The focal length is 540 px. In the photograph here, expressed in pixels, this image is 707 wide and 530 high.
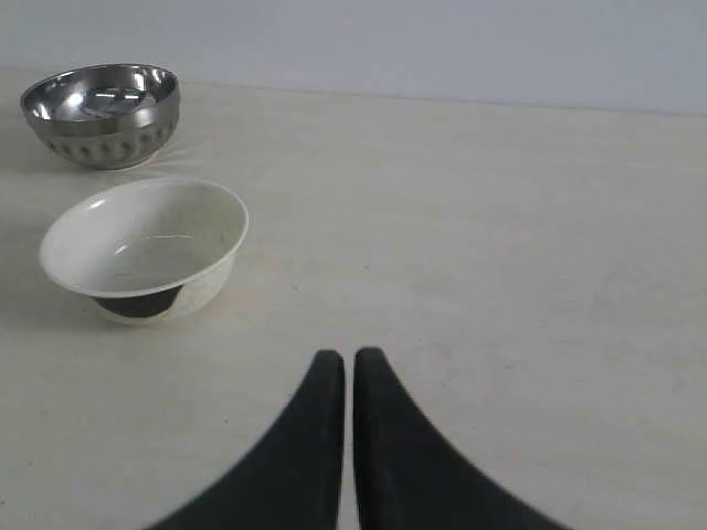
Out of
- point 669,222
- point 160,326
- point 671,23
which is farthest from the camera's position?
point 671,23

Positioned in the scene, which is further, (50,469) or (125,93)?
(125,93)

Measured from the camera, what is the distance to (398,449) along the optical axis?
0.08m

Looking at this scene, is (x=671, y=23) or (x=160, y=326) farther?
(x=671, y=23)

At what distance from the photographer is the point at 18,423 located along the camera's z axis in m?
0.30

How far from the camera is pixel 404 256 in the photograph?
1.379 feet

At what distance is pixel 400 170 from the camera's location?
527mm

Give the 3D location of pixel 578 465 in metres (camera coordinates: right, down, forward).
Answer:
(0.117, 0.115, 0.283)

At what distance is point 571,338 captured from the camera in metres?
0.35

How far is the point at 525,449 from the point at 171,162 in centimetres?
41.1

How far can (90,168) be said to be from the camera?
0.53 meters

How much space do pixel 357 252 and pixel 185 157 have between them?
0.754ft

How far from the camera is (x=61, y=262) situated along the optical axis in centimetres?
35.3

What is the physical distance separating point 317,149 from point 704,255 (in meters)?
0.35

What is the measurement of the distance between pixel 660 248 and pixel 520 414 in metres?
0.21

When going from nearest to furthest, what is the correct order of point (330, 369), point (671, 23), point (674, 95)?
1. point (330, 369)
2. point (671, 23)
3. point (674, 95)

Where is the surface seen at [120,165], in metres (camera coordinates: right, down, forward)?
(-0.215, -0.072, 0.511)

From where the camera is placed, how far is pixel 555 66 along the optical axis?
0.61 m

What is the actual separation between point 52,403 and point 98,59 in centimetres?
53.0

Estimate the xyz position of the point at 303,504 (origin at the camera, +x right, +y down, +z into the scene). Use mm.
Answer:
(-6, 30, 64)

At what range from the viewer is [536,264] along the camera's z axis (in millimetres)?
412

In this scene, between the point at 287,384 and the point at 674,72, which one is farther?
the point at 674,72

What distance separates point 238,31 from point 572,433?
21.86 inches
